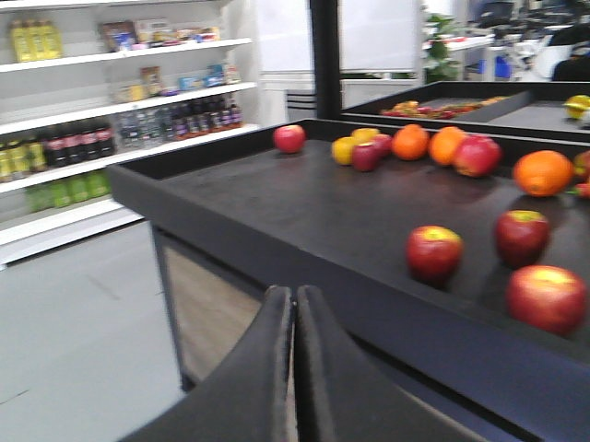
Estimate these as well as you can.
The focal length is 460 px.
Is the surface at (376, 130) out past 0.85 meters from the camera? (yes/no)
yes
Under 0.5 meters from the camera, the surface at (168, 189)? (yes/no)
no
Check which of the surface at (352, 367) and the surface at (67, 390) is farther from the camera. Use a full sentence.
Comparing the surface at (67, 390) and the surface at (352, 367), the more distant object is the surface at (67, 390).
Can you tell me whether the surface at (214, 351) or the surface at (71, 35) is closer to the camera? Use a full sentence.
The surface at (214, 351) and the surface at (71, 35) differ in depth, and the closer of them is the surface at (214, 351).
Please report the distance between the lens and the surface at (17, 261). Give it in meters. Use a full sentence.
As far as I can tell, the surface at (17, 261) is 2.52 meters from the camera.
